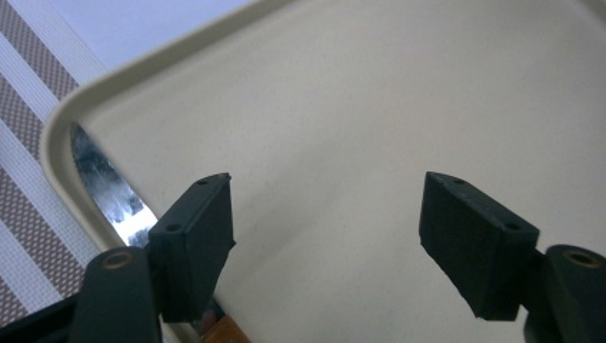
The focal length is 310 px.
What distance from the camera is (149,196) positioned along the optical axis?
5.87 inches

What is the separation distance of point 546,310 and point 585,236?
0.521 feet

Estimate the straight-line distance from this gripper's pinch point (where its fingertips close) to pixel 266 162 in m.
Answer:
0.06

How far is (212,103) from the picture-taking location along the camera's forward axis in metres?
0.17

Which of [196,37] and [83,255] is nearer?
[83,255]

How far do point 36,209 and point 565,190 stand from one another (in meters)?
0.28

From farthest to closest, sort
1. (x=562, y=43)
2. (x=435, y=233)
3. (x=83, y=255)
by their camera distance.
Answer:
(x=562, y=43) > (x=83, y=255) > (x=435, y=233)

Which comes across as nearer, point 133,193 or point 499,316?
point 499,316

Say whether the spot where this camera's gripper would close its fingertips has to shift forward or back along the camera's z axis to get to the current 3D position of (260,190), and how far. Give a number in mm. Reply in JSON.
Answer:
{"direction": "forward", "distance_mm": 46}

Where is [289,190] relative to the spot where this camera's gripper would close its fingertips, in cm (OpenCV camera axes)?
(-1.7, 0.2, 4.8)

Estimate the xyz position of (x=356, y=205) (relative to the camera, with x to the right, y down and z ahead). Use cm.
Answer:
(2.8, 1.7, 16.3)

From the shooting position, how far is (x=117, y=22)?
18.8 centimetres

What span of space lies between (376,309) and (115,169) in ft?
0.47

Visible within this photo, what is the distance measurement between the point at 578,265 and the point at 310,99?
0.14 m

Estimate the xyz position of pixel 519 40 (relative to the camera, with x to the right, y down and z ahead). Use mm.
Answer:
(151, -91, 214)

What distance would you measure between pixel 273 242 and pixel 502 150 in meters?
0.14

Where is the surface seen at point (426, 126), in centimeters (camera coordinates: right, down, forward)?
(7.3, -2.7, 18.3)

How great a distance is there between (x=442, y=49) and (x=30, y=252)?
0.25 m

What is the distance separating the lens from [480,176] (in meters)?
0.18

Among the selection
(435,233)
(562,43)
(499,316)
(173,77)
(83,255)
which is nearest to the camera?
(499,316)

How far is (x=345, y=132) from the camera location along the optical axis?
0.18 meters

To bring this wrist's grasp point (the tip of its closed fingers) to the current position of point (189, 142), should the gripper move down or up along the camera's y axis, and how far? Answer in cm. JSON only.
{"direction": "up", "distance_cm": 2.3}

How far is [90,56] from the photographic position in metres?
0.18

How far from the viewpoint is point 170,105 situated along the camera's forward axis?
169 mm

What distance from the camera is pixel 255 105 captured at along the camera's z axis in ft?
0.57

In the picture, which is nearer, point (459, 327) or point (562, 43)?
point (459, 327)

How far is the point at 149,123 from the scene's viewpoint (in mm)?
164
